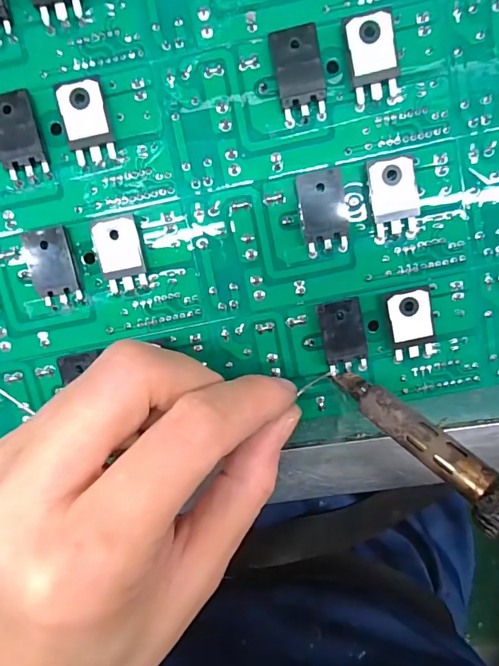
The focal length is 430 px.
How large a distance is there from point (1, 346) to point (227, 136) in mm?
110

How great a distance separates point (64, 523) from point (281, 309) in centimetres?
9.6

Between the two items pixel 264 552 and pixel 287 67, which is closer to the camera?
pixel 287 67

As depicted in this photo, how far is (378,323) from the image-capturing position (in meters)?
0.158

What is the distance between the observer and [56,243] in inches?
5.89

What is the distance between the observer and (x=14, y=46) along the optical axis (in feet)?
0.472

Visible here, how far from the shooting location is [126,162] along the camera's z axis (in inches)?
5.85

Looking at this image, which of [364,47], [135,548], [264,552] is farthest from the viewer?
[264,552]

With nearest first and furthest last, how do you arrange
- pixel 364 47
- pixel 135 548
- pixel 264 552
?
pixel 135 548
pixel 364 47
pixel 264 552

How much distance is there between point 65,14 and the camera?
0.461 ft

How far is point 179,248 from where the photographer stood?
0.154 metres

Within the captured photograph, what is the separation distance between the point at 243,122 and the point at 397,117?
0.052 metres

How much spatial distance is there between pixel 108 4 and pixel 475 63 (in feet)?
0.398

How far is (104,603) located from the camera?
3.65 inches

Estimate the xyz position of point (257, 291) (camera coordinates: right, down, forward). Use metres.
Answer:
(0.003, -0.015, 0.156)

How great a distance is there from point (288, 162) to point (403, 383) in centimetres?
8.9

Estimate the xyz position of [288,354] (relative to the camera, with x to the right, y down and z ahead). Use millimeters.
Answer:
(15, 8, 160)

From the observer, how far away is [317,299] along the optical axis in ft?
0.513

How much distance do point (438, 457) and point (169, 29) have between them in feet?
0.524

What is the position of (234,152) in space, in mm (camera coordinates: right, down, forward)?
(-5, -61, 148)

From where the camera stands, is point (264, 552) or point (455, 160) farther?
point (264, 552)

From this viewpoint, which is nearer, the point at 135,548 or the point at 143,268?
the point at 135,548

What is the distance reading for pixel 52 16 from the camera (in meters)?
0.140
